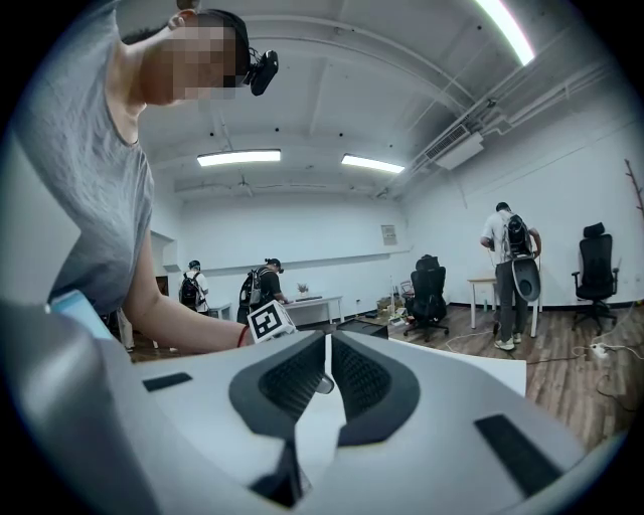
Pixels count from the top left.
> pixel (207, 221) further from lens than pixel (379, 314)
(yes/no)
No
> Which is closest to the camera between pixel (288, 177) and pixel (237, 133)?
Pixel (237, 133)
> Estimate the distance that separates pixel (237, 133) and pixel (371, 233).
~3.36 m
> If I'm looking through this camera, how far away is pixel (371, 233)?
~3.60 m
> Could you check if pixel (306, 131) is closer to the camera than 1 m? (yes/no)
No
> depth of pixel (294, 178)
~2.85 m
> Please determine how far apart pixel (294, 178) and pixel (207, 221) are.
~2.05 m
